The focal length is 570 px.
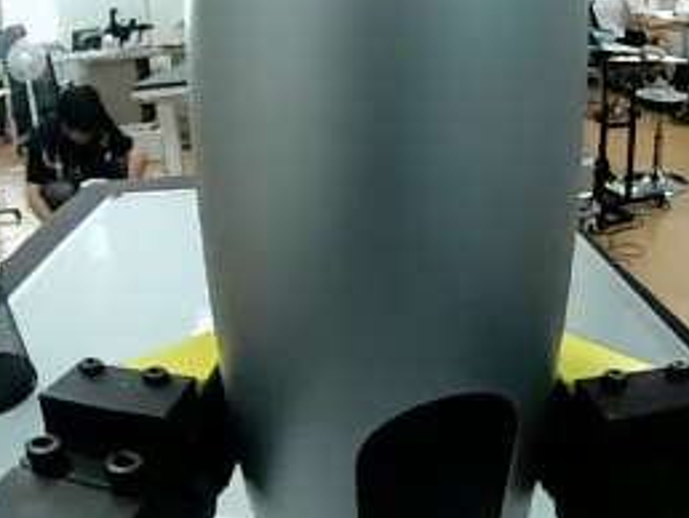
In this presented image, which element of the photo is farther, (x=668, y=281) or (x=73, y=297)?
(x=668, y=281)

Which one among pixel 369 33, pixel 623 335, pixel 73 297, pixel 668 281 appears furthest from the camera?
pixel 668 281

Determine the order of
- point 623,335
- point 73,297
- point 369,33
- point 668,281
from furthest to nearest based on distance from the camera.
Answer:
point 668,281 → point 73,297 → point 623,335 → point 369,33

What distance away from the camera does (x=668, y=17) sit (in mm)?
3382

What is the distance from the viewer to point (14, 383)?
0.365 m

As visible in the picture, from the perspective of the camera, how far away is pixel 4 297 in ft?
1.209

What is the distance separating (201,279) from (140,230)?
0.568 ft

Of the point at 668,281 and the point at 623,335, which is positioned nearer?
the point at 623,335

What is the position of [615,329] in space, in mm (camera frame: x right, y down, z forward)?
(204, 63, 398)

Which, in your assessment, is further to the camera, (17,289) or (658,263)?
(658,263)

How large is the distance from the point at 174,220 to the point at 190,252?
113 mm

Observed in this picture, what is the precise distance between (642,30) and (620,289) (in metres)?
3.780

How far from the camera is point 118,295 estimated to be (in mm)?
519

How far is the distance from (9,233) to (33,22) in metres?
3.467

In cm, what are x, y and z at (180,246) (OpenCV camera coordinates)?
(-18.4, -0.8, 61.8)

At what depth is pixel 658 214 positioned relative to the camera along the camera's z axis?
226.8 centimetres

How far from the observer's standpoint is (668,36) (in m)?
3.678

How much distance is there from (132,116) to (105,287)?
12.850ft

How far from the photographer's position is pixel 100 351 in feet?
1.420

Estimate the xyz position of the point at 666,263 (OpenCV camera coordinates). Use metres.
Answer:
(1.202, 0.068, 1.896)

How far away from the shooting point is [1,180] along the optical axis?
365.1cm

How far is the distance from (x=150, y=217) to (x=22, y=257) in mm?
178

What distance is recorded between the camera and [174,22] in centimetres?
495.3
